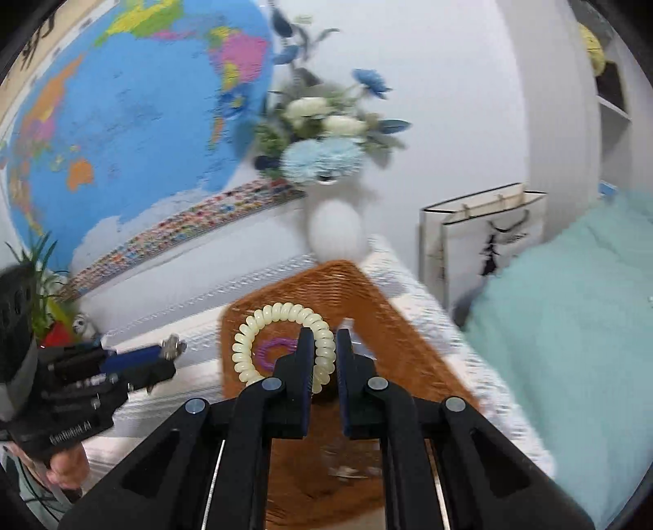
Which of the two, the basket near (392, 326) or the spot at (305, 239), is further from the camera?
Probably the spot at (305, 239).

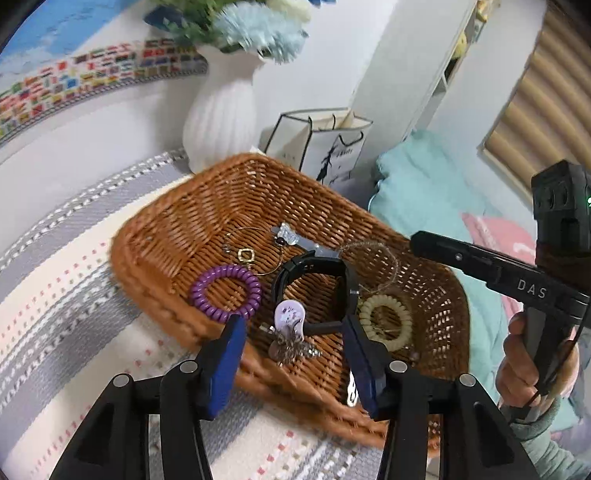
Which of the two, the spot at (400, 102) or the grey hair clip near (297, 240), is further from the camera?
Probably the spot at (400, 102).

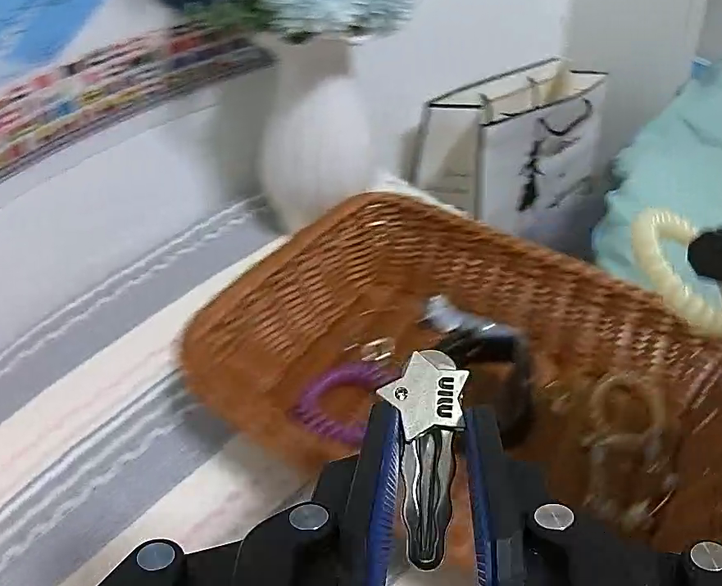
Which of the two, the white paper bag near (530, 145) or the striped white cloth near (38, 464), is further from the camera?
Probably the white paper bag.

